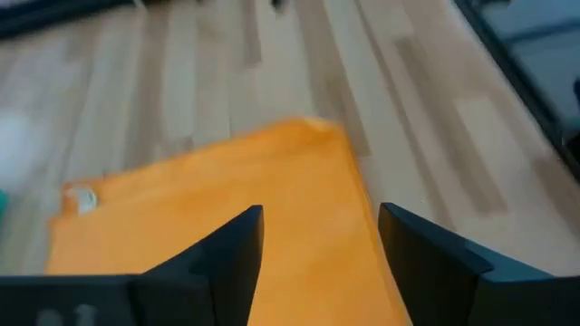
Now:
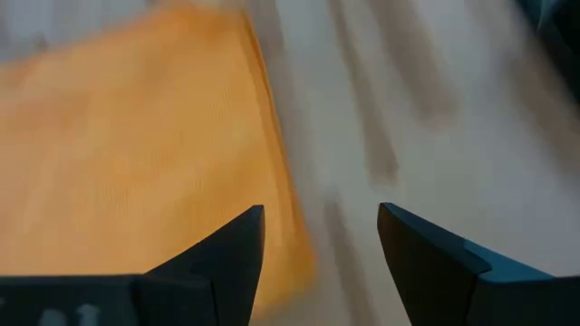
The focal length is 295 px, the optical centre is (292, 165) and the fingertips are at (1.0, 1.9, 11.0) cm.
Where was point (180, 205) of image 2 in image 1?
[303, 274]
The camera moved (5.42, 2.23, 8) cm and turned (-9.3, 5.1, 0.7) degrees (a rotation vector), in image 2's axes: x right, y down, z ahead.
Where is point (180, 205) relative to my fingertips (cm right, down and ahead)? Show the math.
Same point in image 1: (303, 274)
Lens distortion: small
Corrected for the turn = (303, 274) rotated by (9.3, -5.1, -0.7) degrees = (278, 222)
Disparity in x = 278 − 180 = 98 px
Pixels from centre = 278 − 292 = -14 px
Depth = (focal length × move right − pixels from centre × move ahead) ÷ disparity = (295 × 5.42 − (-14) × 8) ÷ 98 = (1598.9 − (-112)) ÷ 98 = 1710.9 ÷ 98 = 17.5 cm
Right of the camera = (x − centre x) × depth ÷ focal length = (180 − 292) × 17.5 ÷ 295 = -6.6 cm
Down from the camera = (y − centre y) × depth ÷ focal length = (205 − 165) × 17.5 ÷ 295 = 2.4 cm
Offset = (right, down, depth) − fingertips = (-6.6, 2.4, 17.5) − (1.0, 1.9, 11.0) = (-7.6, 0.5, 6.5) cm
Between the fingers? no
